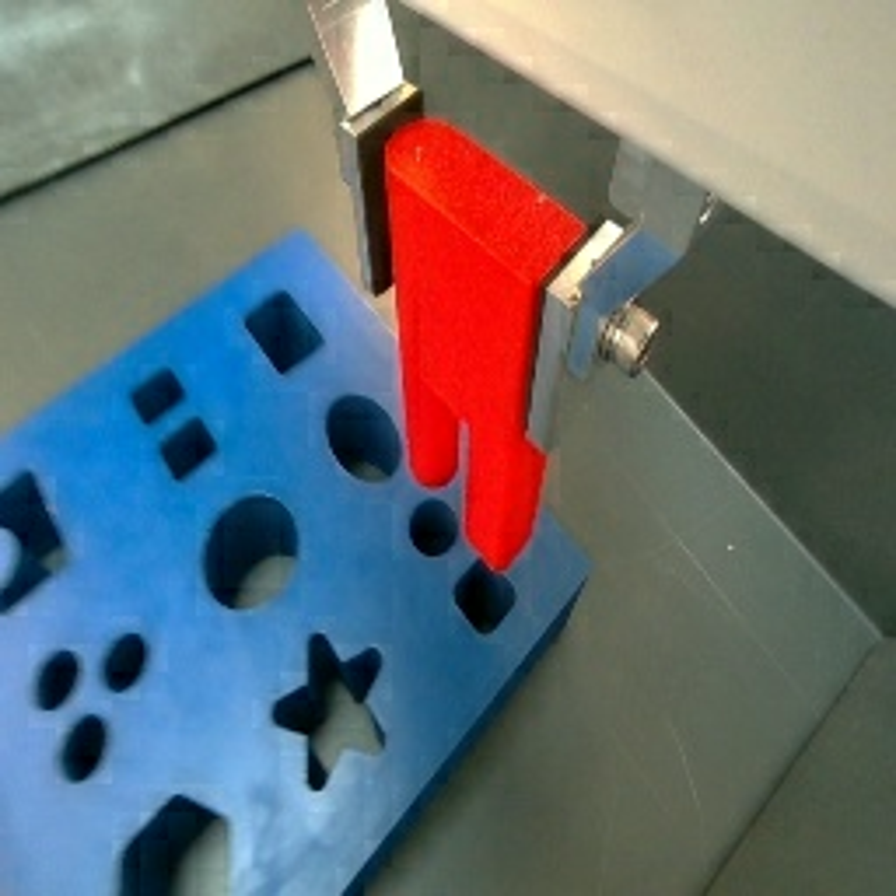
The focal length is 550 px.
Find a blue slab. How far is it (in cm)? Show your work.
Pixel: (145, 705)
Edges: (31, 420), (390, 836)
Size in pixels = √((390 - 31)² + (836 - 420)²) = 549 px
True size ≈ 23.2 cm
Depth = focal length · true size / size in pixels = 550 · 23.2 / 549 = 23.2 cm
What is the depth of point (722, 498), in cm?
31.9
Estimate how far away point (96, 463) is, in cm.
26.3
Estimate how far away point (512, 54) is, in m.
0.09
